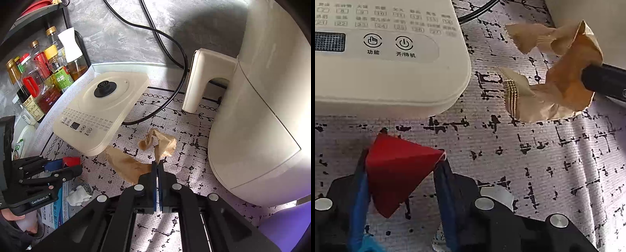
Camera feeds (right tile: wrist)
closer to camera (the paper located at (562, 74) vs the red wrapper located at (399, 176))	The red wrapper.
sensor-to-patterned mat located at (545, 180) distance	181 millimetres.
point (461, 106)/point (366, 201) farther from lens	Point (461, 106).
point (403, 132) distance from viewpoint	142 millimetres.
